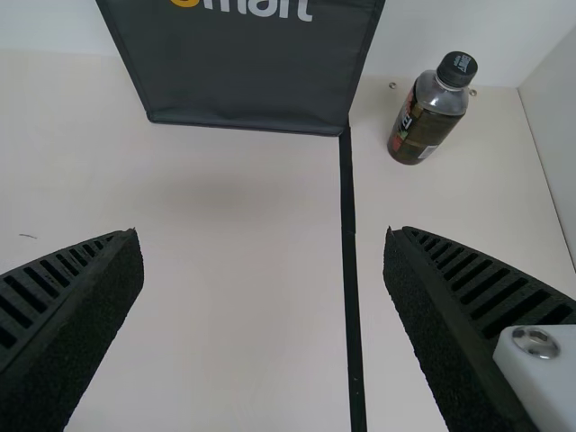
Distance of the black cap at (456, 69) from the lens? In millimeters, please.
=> 395mm from the camera.
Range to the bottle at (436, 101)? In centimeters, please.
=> It's 42.3cm away.
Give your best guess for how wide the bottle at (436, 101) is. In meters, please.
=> Close to 0.069m.
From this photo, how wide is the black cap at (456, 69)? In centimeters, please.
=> It's about 4.0cm across.
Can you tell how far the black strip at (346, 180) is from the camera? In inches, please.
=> That's 20.0in.
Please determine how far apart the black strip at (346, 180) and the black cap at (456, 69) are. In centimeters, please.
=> Around 19.3cm.
